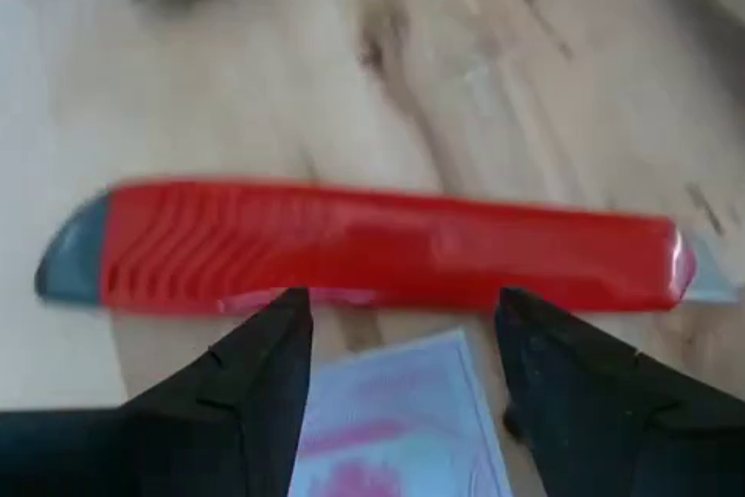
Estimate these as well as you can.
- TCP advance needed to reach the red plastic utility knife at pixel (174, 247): 0.007 meters
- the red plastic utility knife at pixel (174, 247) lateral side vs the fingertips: left
